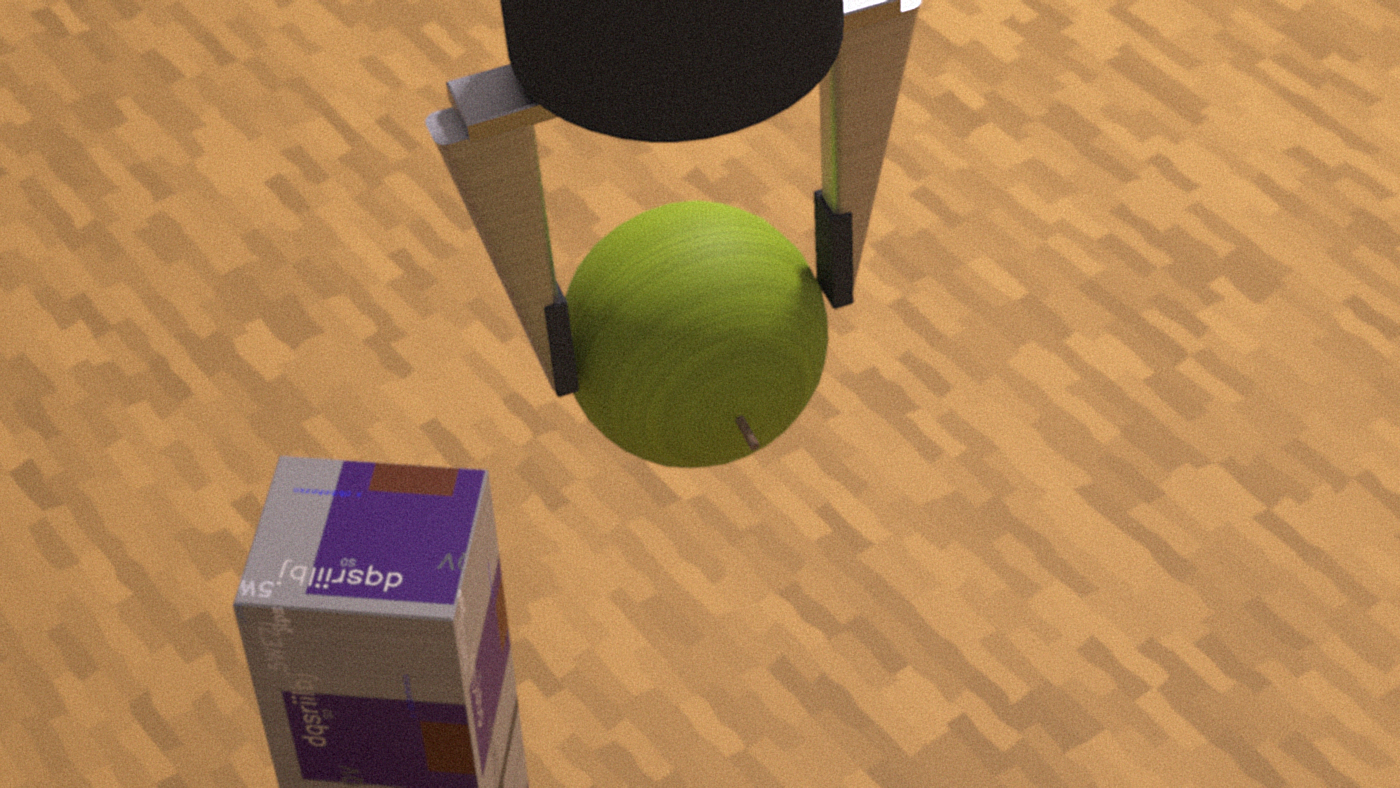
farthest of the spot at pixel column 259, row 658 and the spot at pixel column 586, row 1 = The spot at pixel column 259, row 658
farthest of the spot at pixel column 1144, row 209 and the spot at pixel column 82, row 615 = The spot at pixel column 1144, row 209
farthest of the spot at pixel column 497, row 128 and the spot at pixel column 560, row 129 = The spot at pixel column 560, row 129
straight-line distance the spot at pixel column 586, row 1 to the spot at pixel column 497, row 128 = 0.050 m
